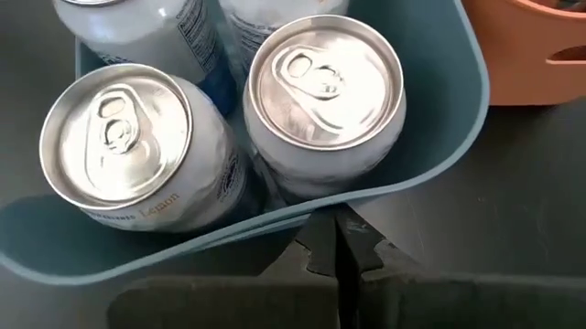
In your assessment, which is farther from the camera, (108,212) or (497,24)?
(497,24)

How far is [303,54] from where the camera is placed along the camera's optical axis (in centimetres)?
10.4

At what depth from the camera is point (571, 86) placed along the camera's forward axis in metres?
0.203

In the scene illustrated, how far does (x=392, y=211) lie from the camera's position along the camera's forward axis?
21.9 centimetres

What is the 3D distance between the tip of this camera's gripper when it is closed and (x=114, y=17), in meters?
0.115

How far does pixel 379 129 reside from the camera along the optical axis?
4.02 inches

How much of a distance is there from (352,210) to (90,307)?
21.4 cm

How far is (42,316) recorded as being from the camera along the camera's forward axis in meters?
0.205

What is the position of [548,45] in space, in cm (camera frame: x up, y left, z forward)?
(6.7, -13.9, 16.4)

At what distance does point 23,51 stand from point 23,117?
0.067 meters

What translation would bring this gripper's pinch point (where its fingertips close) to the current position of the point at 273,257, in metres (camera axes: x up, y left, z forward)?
(-0.047, 0.029, 0.103)

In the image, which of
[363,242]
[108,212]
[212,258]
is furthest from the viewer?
[212,258]

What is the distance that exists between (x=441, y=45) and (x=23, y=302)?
31.1 cm

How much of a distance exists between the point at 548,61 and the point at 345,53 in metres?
0.154

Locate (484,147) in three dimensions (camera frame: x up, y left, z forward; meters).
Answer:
(0.014, -0.147, 0.233)

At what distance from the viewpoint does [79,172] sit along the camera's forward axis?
0.099 meters

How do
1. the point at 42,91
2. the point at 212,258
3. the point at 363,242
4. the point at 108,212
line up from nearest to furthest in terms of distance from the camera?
1. the point at 363,242
2. the point at 108,212
3. the point at 212,258
4. the point at 42,91

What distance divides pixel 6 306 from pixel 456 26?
327mm

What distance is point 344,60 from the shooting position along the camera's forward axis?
10.4 cm

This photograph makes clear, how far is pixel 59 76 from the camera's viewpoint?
0.842ft

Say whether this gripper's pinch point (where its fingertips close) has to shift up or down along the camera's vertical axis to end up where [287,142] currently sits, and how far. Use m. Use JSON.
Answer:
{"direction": "up", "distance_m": 0.027}

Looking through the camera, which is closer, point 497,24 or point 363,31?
point 363,31

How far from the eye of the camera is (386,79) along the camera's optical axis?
10.4cm

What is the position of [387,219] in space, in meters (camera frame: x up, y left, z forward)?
(-0.040, -0.065, 0.218)

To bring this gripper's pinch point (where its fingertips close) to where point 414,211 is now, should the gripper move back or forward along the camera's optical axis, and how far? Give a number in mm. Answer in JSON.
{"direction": "forward", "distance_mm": 110}

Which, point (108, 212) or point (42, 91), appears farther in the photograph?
point (42, 91)

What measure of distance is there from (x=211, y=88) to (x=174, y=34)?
0.177 ft
